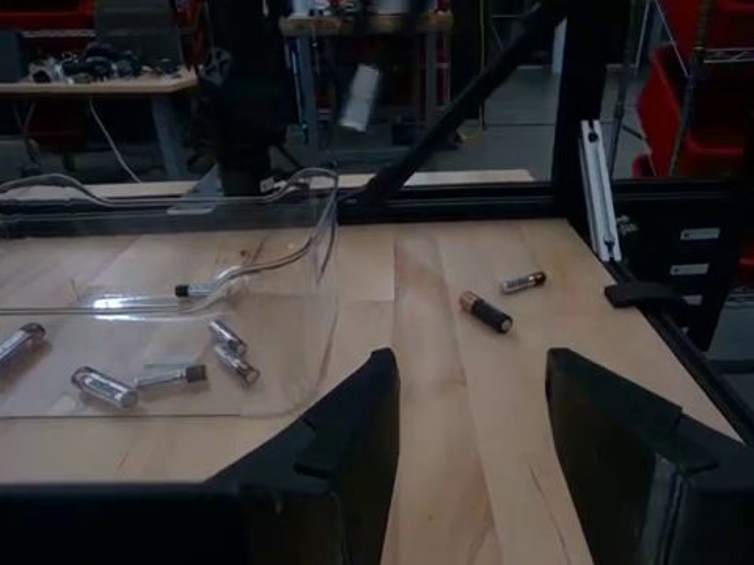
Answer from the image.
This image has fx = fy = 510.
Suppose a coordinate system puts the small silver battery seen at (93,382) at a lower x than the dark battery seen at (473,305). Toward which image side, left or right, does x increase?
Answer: right
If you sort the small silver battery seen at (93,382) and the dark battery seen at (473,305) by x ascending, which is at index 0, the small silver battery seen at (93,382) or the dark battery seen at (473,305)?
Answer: the small silver battery
